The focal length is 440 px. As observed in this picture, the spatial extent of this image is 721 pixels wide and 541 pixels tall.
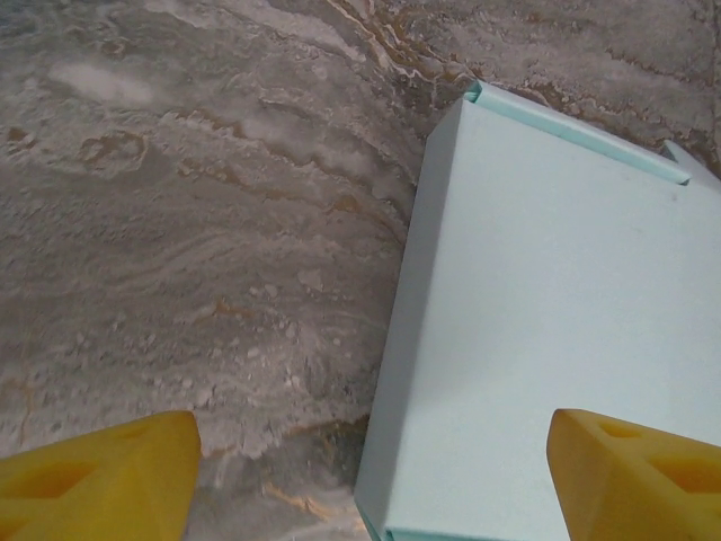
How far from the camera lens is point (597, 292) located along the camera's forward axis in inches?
6.15

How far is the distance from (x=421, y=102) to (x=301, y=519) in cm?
17.6

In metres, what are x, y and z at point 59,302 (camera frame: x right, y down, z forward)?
(-0.103, 0.011, 0.147)

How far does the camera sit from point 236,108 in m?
0.172

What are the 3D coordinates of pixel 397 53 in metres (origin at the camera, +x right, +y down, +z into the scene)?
(0.014, -0.096, 0.195)

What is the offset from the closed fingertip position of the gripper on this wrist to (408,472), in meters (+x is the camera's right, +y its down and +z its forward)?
(0.011, 0.025, 0.038)

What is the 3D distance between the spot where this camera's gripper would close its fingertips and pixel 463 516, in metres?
0.064

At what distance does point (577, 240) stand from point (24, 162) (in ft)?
0.637

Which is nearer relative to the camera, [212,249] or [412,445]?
[412,445]

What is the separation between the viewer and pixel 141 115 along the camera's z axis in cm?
16.2

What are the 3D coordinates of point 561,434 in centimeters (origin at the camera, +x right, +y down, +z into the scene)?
(3.9, 3.2, 8.7)

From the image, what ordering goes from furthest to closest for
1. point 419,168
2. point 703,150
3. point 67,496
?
point 703,150, point 419,168, point 67,496

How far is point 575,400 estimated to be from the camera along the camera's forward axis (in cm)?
14.8

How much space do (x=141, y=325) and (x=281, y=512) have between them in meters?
0.084

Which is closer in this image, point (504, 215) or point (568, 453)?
point (568, 453)

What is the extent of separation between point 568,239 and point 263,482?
0.458 feet

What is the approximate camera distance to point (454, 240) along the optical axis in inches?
5.63

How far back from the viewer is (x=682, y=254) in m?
0.171

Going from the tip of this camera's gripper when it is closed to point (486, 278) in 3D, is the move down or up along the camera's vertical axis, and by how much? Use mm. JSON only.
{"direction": "up", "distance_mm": 32}

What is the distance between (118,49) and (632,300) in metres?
0.211

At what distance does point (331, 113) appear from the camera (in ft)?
0.600

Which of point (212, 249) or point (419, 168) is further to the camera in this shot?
point (419, 168)

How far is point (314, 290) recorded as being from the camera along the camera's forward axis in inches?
6.78

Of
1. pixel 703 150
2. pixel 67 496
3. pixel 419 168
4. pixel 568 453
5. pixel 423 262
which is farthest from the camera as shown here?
pixel 703 150

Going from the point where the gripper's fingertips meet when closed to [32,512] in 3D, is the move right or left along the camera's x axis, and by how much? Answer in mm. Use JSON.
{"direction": "left", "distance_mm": 45}

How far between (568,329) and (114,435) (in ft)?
0.445

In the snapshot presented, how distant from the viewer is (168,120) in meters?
0.164
